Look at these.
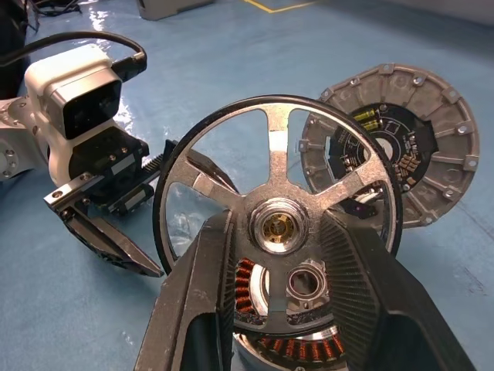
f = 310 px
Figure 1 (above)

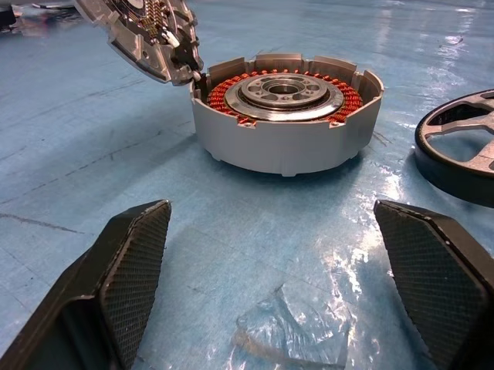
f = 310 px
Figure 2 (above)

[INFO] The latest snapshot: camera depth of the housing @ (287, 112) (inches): 5.4
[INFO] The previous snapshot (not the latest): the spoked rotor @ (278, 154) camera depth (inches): 3.9
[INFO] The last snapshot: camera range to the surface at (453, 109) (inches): 6.2
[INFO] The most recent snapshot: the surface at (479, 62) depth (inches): 10.4
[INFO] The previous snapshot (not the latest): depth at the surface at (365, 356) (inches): 2.5
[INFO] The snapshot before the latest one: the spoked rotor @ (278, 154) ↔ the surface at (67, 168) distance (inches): 6.4
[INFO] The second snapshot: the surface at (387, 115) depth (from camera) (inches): 7.6
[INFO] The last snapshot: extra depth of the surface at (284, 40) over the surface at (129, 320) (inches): 10.6
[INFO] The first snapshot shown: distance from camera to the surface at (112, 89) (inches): 7.2
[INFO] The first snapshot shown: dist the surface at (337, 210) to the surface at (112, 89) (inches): 6.0
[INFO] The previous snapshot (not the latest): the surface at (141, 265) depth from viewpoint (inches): 7.0
